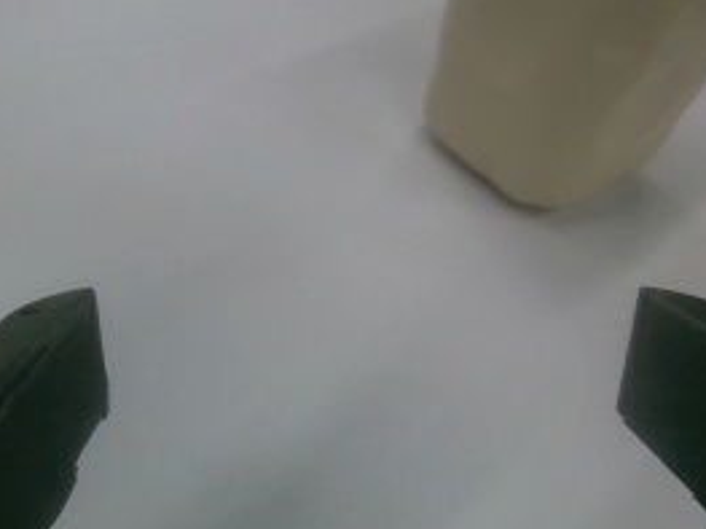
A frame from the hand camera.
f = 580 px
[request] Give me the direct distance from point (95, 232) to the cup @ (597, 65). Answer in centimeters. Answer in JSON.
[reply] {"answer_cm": 17}
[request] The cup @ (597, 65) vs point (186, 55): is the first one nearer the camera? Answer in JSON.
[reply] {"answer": true}
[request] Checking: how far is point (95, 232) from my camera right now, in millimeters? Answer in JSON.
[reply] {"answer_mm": 202}
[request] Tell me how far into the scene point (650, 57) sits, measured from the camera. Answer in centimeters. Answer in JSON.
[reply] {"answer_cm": 19}
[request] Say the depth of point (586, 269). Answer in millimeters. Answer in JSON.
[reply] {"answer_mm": 225}
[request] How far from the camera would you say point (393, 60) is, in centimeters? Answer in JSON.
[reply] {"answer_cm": 31}
